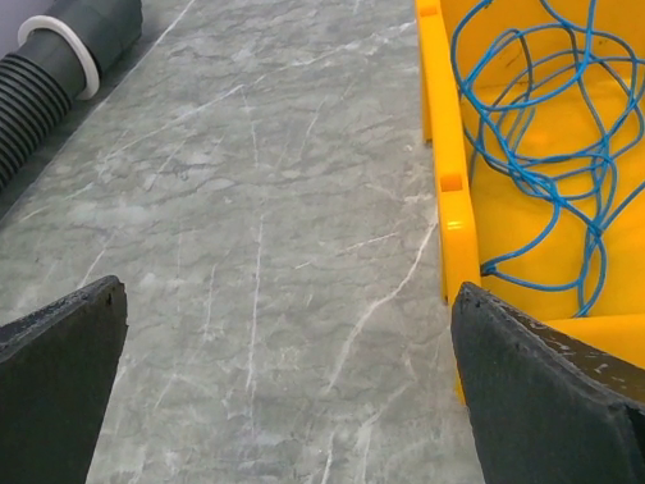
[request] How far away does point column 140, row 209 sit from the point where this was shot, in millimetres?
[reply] 298
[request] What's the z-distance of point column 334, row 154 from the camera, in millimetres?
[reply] 295
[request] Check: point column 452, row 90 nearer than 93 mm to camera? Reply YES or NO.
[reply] NO
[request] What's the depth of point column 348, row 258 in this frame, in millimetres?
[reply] 260
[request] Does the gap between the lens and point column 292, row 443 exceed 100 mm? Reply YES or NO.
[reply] YES
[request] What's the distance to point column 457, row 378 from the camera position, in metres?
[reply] 0.222
